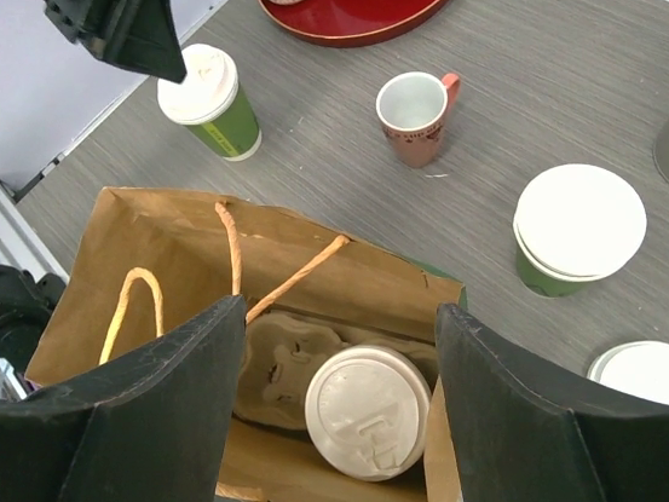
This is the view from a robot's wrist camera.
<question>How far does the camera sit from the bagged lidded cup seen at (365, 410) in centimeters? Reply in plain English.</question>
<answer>The bagged lidded cup seen at (365, 410) sits about 31.7 centimetres away.</answer>
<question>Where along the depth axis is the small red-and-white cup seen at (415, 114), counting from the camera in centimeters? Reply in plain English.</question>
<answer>Approximately 49.3 centimetres.</answer>
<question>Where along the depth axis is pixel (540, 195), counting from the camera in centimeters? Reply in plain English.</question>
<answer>Roughly 35.5 centimetres.</answer>
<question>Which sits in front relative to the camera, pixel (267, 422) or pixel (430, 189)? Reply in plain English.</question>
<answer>It looks like pixel (267, 422) is nearer.</answer>
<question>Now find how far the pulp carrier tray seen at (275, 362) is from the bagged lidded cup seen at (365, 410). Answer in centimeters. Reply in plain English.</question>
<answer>Close to 16.8 centimetres.</answer>
